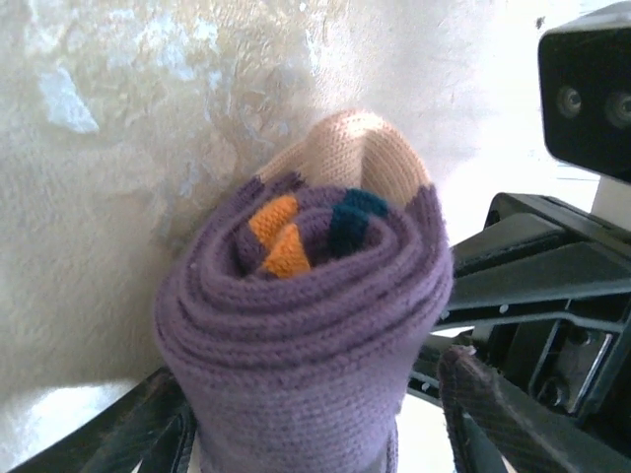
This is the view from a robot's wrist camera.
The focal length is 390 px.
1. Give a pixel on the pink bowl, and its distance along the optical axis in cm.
I can't tell, because I don't see any pink bowl.
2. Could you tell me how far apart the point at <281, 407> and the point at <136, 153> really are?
It comes to 5.7 cm.
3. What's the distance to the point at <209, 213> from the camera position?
That's 9.5 cm.
